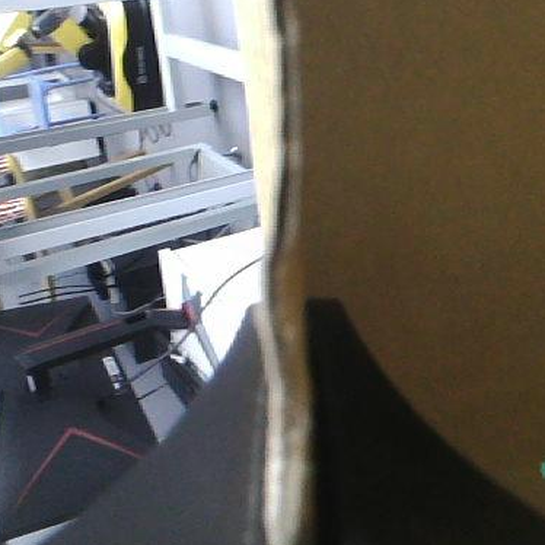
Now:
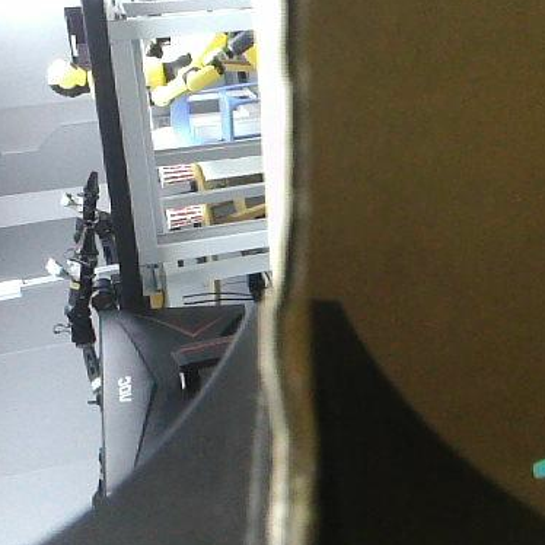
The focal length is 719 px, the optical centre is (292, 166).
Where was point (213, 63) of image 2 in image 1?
[19, 45]
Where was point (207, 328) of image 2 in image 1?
[50, 326]
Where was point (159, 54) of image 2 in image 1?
out of view
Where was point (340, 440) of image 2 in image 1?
on the gripper
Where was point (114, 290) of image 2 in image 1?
out of view
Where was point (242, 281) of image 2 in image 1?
[80, 273]
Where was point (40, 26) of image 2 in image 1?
out of view
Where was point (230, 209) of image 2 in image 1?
[56, 199]
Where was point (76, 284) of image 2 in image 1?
out of view
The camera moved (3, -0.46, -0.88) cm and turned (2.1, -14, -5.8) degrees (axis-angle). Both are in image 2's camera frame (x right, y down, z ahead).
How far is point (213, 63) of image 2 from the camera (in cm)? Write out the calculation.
Match in image 1: (19, 45)
Lens distortion: small
Corrected for the turn = (19, 45) rotated by (-2.1, 14, 5.8) degrees = (218, 61)
Disparity in x = 218 - 213 = 5 px, too small to triangulate
Depth by eye ≈ 352.5 cm
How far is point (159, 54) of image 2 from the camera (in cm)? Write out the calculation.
Match in image 1: out of view, so can't triangulate
Depth by eye ≈ 360.3 cm
